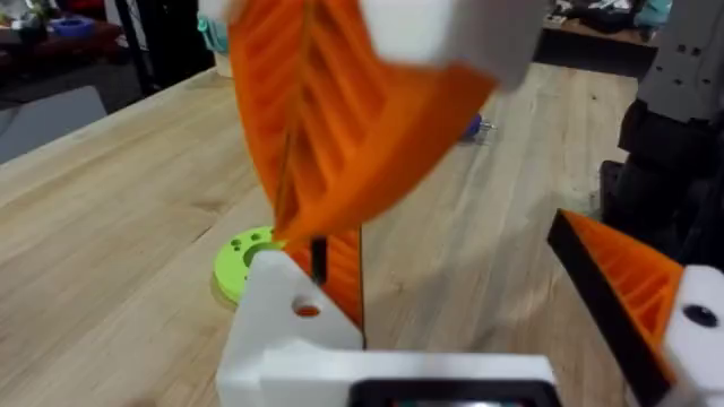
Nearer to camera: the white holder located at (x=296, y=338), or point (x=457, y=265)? The white holder located at (x=296, y=338)
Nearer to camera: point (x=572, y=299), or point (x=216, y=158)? Point (x=572, y=299)
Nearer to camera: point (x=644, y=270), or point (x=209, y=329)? Point (x=644, y=270)
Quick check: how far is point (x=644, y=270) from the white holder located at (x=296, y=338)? 0.107 m
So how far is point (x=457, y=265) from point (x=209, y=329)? 0.231 m
